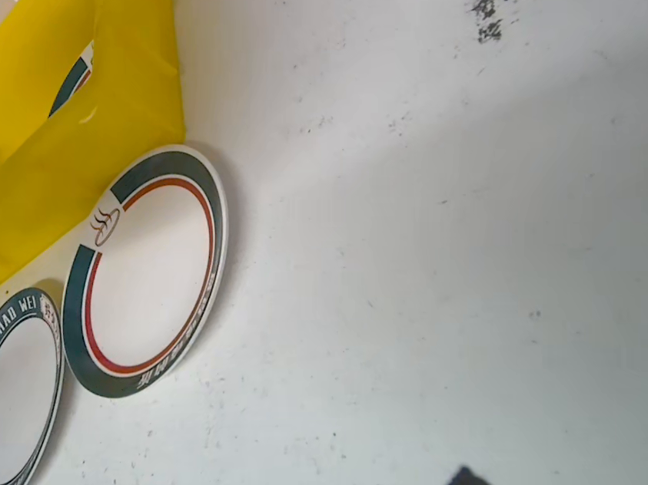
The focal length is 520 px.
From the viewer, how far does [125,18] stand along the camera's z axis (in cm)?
37.2

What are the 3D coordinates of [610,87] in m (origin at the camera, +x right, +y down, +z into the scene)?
(0.116, -0.063, 0.252)

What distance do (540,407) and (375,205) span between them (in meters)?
0.115

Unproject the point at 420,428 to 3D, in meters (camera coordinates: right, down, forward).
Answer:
(0.038, 0.075, 0.247)

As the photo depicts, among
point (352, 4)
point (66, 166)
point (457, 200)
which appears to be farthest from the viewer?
point (66, 166)

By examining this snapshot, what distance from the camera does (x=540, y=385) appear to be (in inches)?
9.08

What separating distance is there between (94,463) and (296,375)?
17.6 cm

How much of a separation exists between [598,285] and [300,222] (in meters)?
0.146

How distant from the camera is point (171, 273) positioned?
0.366 m

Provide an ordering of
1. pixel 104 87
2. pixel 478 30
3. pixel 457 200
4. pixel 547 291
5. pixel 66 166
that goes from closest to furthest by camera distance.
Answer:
1. pixel 547 291
2. pixel 457 200
3. pixel 478 30
4. pixel 104 87
5. pixel 66 166

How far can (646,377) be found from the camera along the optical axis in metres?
0.216

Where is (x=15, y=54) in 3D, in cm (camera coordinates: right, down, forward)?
(-35.2, -20.3, 52.1)

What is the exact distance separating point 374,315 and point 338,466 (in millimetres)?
69

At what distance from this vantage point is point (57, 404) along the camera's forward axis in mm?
370

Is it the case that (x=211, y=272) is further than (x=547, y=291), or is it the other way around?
(x=211, y=272)

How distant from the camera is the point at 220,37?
1.395ft

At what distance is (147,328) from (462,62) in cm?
25.4

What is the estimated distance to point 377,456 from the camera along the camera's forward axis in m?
0.252

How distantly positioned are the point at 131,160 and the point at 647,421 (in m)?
0.346

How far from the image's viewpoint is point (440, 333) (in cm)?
25.5

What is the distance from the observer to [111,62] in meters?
0.333

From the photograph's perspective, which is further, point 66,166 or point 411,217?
point 66,166
